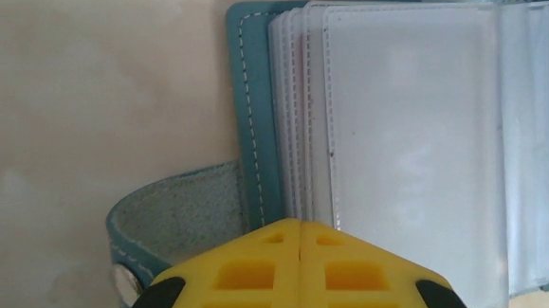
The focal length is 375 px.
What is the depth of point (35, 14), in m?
0.09
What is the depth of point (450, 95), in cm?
10.6
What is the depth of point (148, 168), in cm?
9.4
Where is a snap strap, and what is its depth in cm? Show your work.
Position in the image: (170, 219)
Edge pixels: (112, 254), (239, 184)
Span in the image = √((239 − 112)² + (254 − 184)²) = 145 px
Actual span ≈ 3.4 cm
Distance from the camera = focal length × actual span ÷ span in the image = 375 × 3.4 ÷ 145 = 8.8 cm
